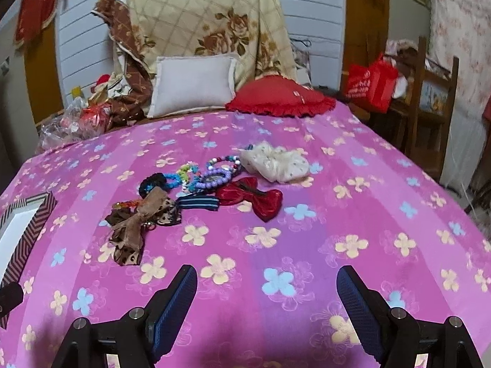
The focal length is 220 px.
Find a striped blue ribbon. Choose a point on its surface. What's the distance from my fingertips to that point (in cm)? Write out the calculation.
Where the fingertips would meet: at (265, 271), depth ≈ 12.9 cm
Striped blue ribbon: at (198, 204), depth ≈ 31.9 cm
Ahead = object depth - fingertip depth = 31.9 - 12.9 = 19.0 cm
Right of the fingertips ≈ -9.9 cm
Down from the fingertips ≈ -4.8 cm
Straight-line distance = sqrt(ahead^2 + right^2 + down^2) = sqrt(19.0^2 + (-9.9)^2 + (-4.8)^2) = 22.0 cm
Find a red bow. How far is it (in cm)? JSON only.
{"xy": [258, 198], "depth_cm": 31.8}
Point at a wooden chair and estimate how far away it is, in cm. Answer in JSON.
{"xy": [415, 102], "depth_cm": 79.9}
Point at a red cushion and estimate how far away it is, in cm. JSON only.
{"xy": [279, 97], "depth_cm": 68.0}
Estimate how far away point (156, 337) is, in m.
0.06
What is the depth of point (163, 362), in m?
0.15
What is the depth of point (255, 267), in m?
0.24
